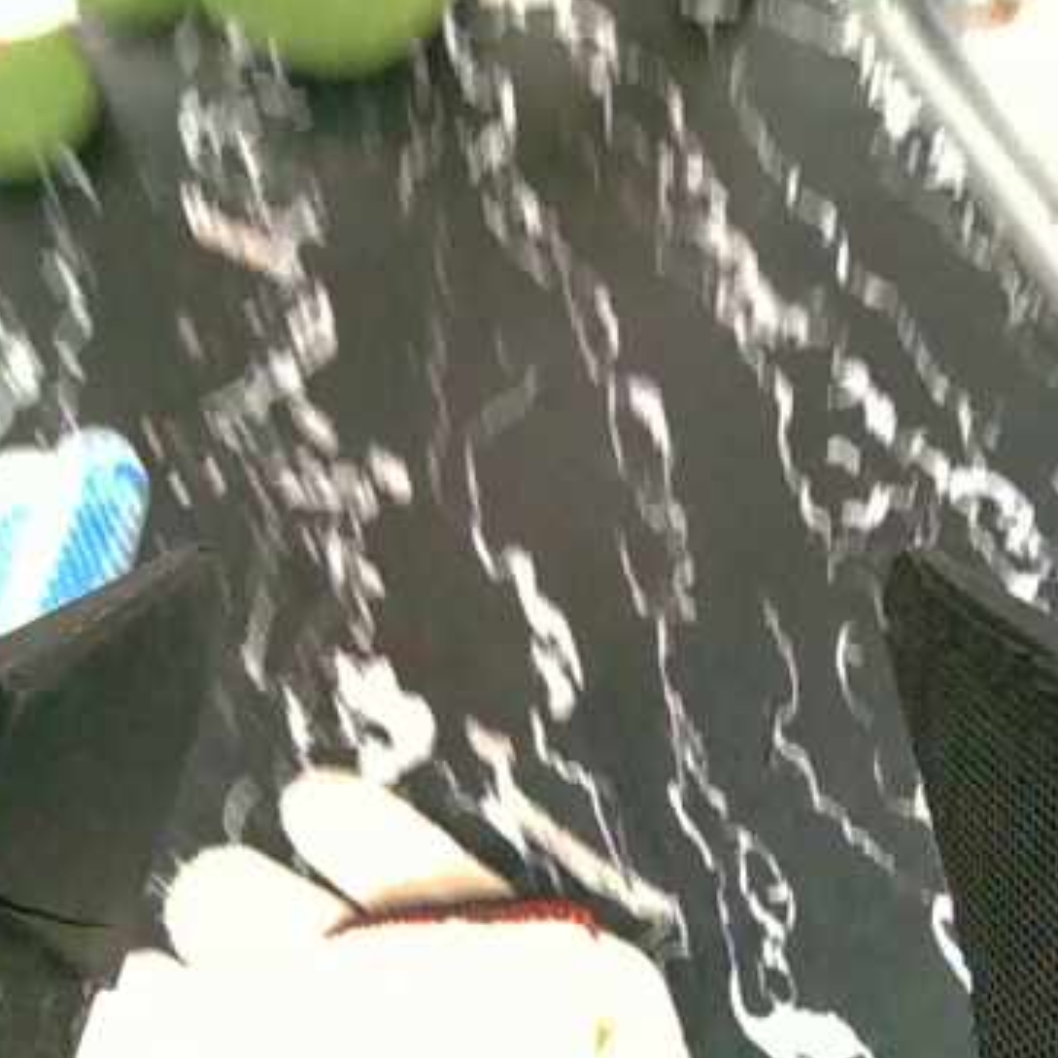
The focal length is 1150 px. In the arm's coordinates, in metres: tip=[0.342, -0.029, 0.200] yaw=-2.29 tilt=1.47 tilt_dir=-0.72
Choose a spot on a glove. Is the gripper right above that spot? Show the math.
Glove: at (426, 992)
Spot straight below the gripper: (622, 897)
Gap right in the picture ≈ -0.049 m
Gap up in the picture ≈ -0.023 m
Picture right, in the arm's axes = (cos(yaw), sin(yaw)) = (cos(-2.29), sin(-2.29)) = (-0.659, -0.752)
Picture up, in the arm's axes = (-sin(yaw), cos(yaw)) = (0.752, -0.659)
Move = gap right × picture right + gap up × picture up = -0.049 × (-0.659, -0.752) + (-0.023) × (0.752, -0.659) = (0.015, 0.052) m
Target = tip + move = (0.342, -0.029) + (0.015, 0.052) = (0.357, 0.023) m
Distance to move = √(0.015² + 0.052²) = 0.054 m
Lined up (within 0.02 m)? 0.054 ≥ 0.02, so no
